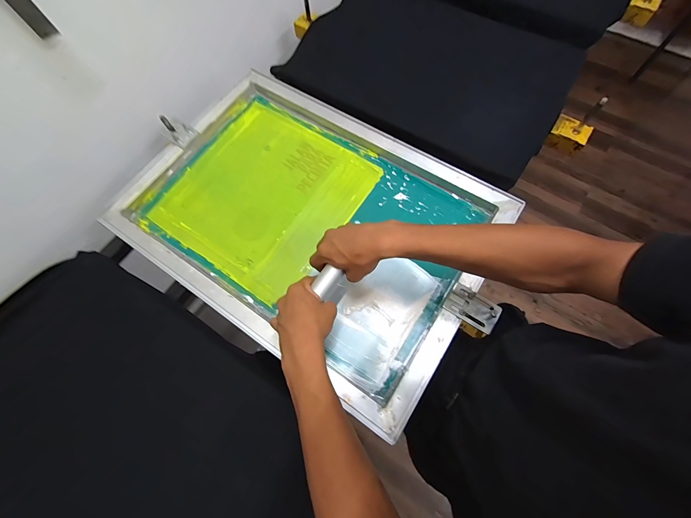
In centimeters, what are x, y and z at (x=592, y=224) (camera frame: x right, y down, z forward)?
(125.2, -17.6, 149.5)

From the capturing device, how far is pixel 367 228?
374 millimetres

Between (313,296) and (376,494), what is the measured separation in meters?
0.210

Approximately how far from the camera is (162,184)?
2.070 feet

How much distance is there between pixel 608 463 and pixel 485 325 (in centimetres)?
23.9

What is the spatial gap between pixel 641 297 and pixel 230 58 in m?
1.217

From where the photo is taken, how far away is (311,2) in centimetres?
96.7

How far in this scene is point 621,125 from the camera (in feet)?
5.508

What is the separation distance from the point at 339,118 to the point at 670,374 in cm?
61.4

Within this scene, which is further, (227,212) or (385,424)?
(227,212)

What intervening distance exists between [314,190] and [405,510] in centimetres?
122.7

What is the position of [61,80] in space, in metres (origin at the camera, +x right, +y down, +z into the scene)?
(-0.554, -0.348, 0.574)

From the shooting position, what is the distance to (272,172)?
2.004 feet

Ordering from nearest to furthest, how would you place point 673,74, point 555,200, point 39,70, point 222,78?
point 39,70, point 222,78, point 555,200, point 673,74

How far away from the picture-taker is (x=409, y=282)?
52.6 cm

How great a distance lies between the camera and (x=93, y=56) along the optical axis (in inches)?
32.90

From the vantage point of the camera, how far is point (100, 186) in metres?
0.668

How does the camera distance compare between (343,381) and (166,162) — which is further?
(166,162)

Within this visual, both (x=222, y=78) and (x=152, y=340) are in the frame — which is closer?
(x=152, y=340)

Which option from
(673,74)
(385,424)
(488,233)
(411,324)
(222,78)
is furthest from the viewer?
(673,74)

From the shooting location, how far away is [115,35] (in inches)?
33.10

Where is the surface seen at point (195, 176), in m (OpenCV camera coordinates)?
(-0.309, -0.170, 0.606)

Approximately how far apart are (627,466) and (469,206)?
428 millimetres
